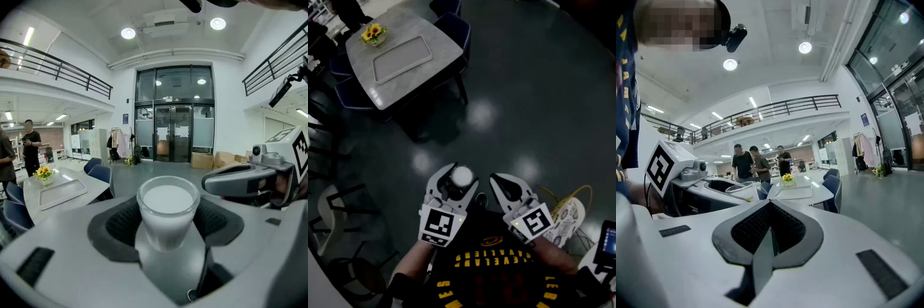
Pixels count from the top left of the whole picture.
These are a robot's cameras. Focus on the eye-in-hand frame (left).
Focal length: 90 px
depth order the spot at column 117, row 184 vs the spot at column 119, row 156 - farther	The spot at column 119, row 156
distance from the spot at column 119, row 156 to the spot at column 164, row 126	2.4 metres
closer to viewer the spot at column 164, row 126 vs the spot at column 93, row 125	The spot at column 164, row 126
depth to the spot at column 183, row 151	3.8 metres
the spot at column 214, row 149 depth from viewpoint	3.2 metres
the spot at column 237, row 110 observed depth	2.5 metres
